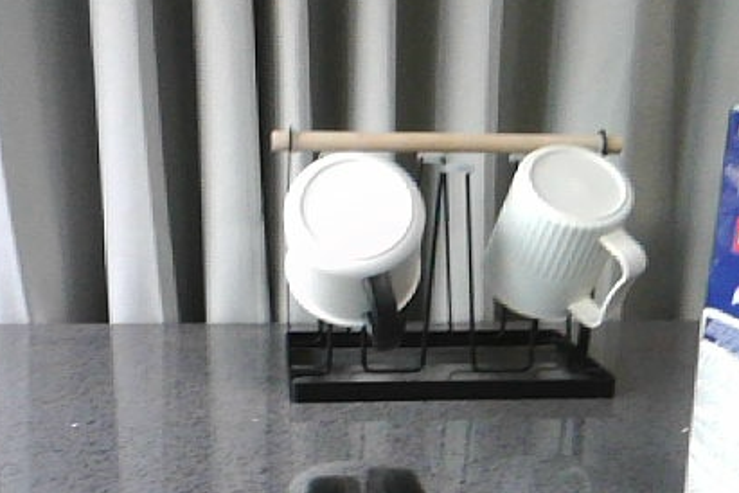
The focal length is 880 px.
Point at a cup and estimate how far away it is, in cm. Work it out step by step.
Location: (554, 238)
Opposite edges: (541, 318), (604, 159)
Size in pixels = √((604 - 541)² + (318 - 159)²) = 171 px
Physical size ≈ 11.4 cm
Depth = focal length × physical size / size in pixels = 880 × 11.4 / 171 = 58.7 cm
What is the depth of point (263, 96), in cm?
74.6
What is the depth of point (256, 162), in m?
0.749
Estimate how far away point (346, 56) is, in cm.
74.9
